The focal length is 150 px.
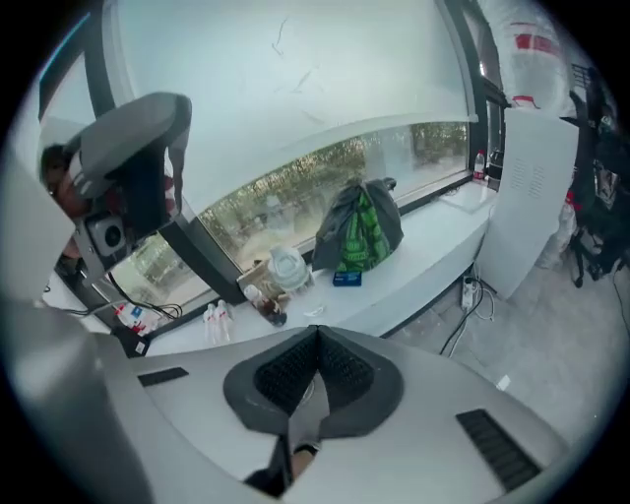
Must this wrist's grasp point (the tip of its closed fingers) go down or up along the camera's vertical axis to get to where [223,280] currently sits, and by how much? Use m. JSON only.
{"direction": "down", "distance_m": 0.050}

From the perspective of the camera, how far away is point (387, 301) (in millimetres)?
423

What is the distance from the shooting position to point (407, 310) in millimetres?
533

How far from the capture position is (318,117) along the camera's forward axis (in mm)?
407

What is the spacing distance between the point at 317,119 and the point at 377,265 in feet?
1.812

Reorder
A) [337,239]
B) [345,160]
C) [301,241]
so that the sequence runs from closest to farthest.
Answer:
[337,239] < [345,160] < [301,241]

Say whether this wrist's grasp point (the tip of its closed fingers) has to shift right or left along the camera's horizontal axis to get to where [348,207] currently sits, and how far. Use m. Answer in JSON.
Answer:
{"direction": "right", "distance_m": 0.098}

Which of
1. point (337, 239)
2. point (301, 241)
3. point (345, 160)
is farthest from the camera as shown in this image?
point (301, 241)

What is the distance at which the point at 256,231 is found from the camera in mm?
594

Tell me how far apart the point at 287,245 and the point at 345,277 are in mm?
318

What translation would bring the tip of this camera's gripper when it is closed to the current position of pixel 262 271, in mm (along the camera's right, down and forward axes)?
(-177, 13, 379)

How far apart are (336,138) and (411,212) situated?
507mm

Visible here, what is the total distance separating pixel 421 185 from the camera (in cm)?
72.6

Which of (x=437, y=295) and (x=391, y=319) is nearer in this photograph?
(x=391, y=319)

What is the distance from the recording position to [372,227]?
425 mm

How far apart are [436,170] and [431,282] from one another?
0.743 meters

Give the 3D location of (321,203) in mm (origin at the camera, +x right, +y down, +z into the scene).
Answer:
(22, -210, 623)

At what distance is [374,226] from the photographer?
1.356 feet

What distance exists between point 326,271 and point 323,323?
0.204 m

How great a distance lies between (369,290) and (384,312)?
4.23 inches

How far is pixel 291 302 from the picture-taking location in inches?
19.43

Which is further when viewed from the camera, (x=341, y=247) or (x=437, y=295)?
(x=437, y=295)

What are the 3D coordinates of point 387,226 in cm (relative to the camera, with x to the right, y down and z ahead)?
(22.8, -8.0, 44.7)

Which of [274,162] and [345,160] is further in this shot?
[345,160]

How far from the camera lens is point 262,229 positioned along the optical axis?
23.60 inches

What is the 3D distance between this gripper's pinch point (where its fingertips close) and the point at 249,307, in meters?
0.523

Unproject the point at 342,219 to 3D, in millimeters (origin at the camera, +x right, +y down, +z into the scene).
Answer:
(72, -92, 405)
